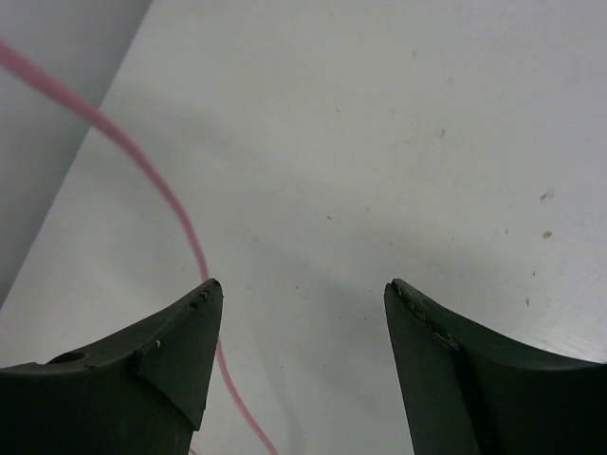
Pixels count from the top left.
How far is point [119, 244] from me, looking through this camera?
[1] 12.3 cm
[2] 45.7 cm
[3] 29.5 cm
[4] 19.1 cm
[2] 45.7 cm
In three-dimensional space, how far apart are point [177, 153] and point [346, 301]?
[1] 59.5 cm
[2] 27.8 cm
[2] 27.8 cm
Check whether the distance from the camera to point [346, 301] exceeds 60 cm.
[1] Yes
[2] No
[2] No
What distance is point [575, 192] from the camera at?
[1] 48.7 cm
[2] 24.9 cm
[2] 24.9 cm
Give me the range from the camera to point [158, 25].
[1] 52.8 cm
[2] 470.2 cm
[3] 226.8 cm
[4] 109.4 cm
[1] 52.8 cm
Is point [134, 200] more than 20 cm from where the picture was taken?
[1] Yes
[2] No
[1] Yes
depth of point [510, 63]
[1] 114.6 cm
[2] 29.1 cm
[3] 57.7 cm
[2] 29.1 cm
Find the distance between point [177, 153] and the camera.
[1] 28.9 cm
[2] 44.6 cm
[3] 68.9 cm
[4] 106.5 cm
[2] 44.6 cm
